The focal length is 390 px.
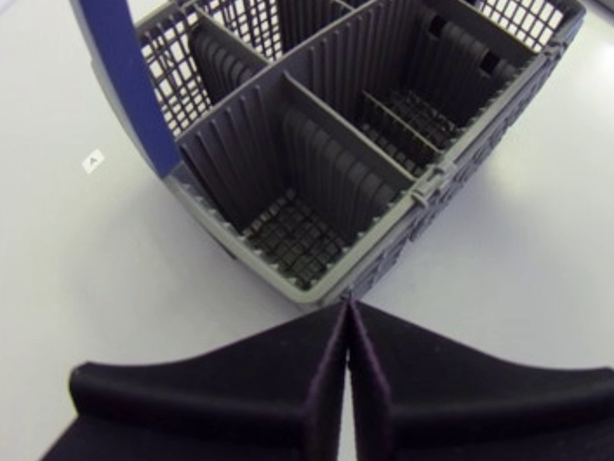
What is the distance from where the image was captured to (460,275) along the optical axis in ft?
0.76

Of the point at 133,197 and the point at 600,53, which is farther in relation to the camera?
the point at 600,53

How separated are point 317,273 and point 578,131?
0.24 metres

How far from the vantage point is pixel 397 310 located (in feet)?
0.74

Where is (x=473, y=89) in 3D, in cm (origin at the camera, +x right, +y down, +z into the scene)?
(9.4, -8.0, 20.0)

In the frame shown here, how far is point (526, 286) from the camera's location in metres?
0.23

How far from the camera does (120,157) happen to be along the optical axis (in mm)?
271

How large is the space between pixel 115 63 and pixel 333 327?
84 mm

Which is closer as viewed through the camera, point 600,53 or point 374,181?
point 374,181

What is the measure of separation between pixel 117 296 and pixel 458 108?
0.25 metres

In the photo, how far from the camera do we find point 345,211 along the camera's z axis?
19.2cm

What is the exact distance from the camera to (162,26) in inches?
6.65

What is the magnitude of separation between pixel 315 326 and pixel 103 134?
27.2 cm

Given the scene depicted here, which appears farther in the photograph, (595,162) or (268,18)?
(595,162)

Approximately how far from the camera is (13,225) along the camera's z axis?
0.849 ft

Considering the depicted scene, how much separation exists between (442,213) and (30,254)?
30.4 centimetres

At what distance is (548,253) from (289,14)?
0.746 ft

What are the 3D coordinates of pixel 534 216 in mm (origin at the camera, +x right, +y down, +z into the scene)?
(156, -8, 240)

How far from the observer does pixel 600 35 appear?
0.30 metres

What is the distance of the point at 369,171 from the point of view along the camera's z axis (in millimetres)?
158

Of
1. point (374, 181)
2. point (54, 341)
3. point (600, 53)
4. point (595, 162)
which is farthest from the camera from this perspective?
point (600, 53)

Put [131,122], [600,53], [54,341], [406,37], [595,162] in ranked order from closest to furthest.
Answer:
[131,122]
[406,37]
[54,341]
[595,162]
[600,53]

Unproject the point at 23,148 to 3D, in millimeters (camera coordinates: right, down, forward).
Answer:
(-257, -67, 282)
